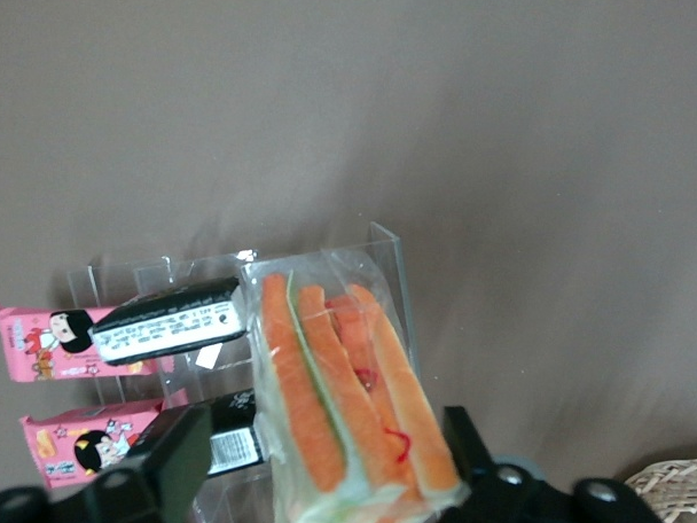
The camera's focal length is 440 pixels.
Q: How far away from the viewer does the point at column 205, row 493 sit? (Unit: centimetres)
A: about 38.7cm
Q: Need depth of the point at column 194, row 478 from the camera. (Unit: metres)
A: about 0.127m
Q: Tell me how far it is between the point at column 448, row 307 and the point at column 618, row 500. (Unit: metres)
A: about 0.284m
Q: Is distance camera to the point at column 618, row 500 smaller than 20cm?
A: yes
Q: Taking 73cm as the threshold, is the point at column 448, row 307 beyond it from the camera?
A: no
